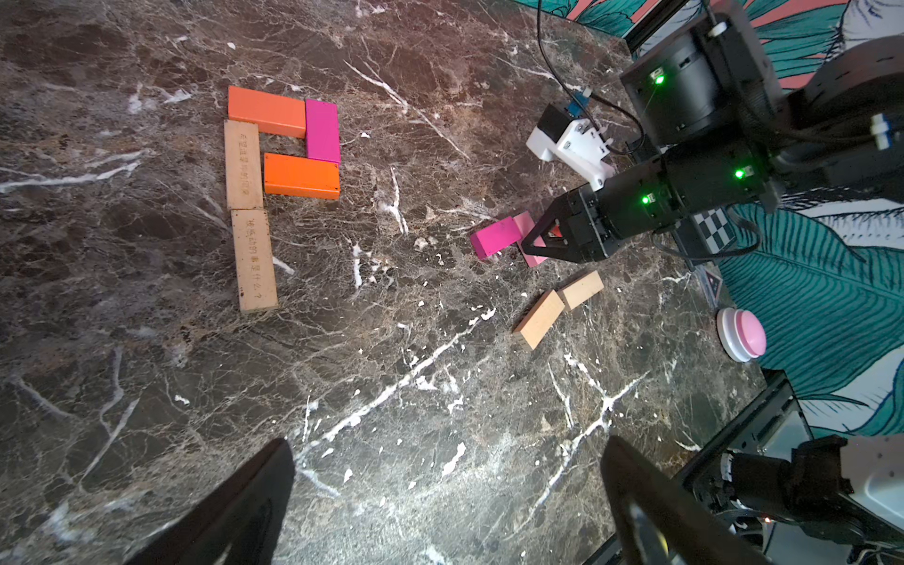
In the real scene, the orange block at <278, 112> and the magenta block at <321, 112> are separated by 3.8 centimeters, point to point.
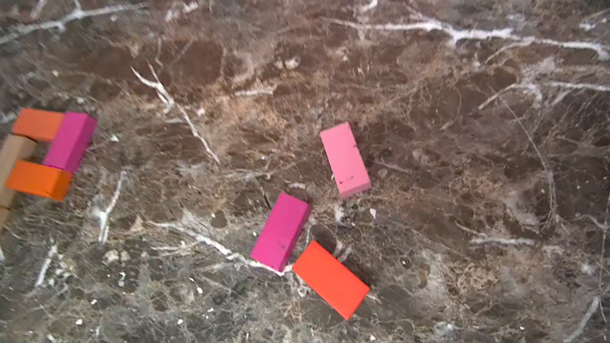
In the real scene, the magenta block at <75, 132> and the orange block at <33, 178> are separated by 6.0 centimeters, point to point.
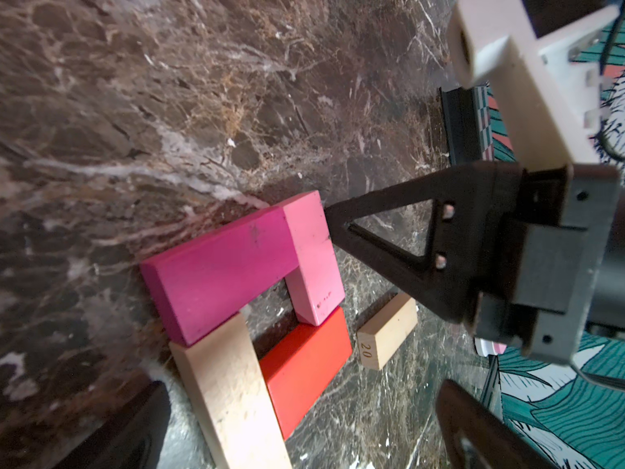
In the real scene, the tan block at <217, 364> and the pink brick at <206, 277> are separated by 3.0 centimeters, point to point.
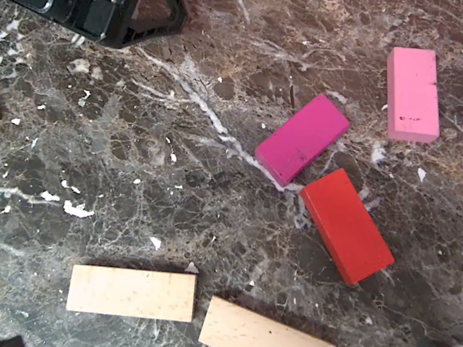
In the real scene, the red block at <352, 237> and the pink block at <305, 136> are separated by 6.6 centimeters, point to point.
